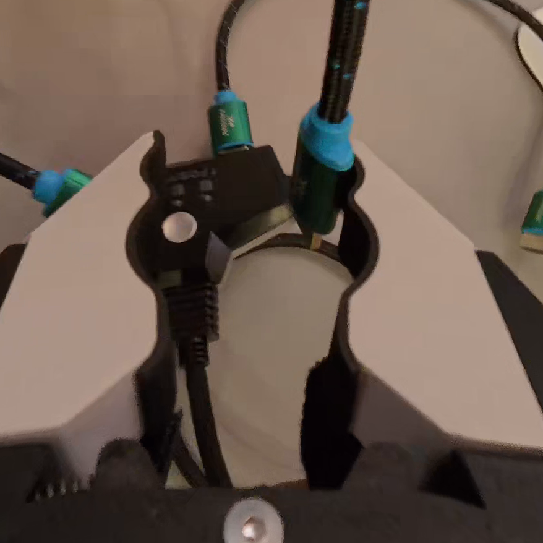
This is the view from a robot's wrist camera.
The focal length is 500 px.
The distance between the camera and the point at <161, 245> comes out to 207 mm.
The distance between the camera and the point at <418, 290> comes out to 86 mm.
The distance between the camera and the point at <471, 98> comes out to 295 mm.
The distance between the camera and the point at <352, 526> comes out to 56 mm.
